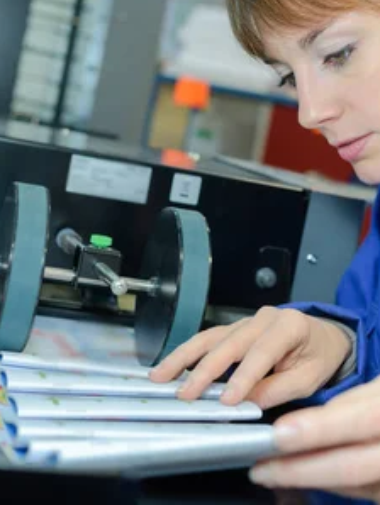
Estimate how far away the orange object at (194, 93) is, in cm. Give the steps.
Edges: (172, 93), (210, 93)
True size: about 17.2 cm
Size in pixels = 210 - 172 = 38 px
Focal length: about 930 px
Distance from the camera = focal length * true size / size in pixels = 930 * 17.2 / 38 = 420.9 cm
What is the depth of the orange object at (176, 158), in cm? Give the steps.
Edges: (161, 155), (196, 163)
True size: about 4.7 cm
Size in pixels = sqrt((196 - 161)^2 + (163 - 155)^2) = 36 px
Distance from the camera = focal length * true size / size in pixels = 930 * 4.7 / 36 = 121.4 cm
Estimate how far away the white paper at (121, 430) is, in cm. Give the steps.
Edges: (8, 430), (271, 430)
True size: about 14.2 cm
Size in pixels = 271 - 8 = 263 px
Distance from the camera = focal length * true size / size in pixels = 930 * 14.2 / 263 = 50.2 cm
